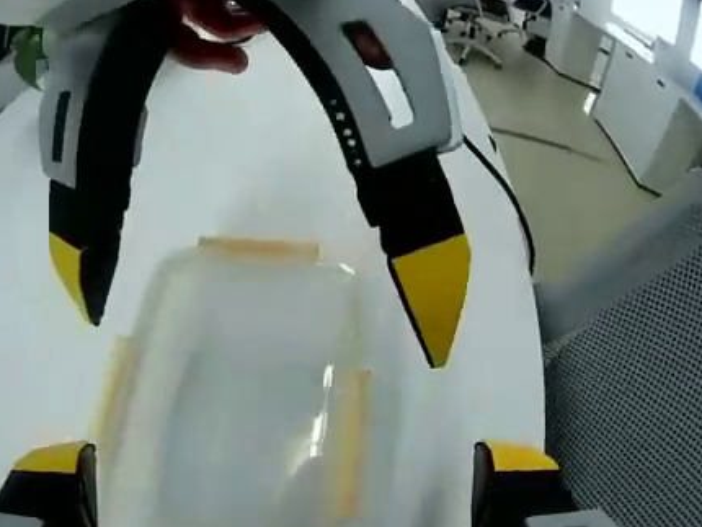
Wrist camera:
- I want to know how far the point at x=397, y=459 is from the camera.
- Depth: 178 millimetres.
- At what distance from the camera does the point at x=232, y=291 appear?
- 236 millimetres from the camera.
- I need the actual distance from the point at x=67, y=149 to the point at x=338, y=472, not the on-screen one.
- My estimate is 202 millimetres.
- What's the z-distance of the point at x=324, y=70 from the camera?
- 74 millimetres, roughly.
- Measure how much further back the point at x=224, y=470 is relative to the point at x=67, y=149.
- Just about 86 millimetres.
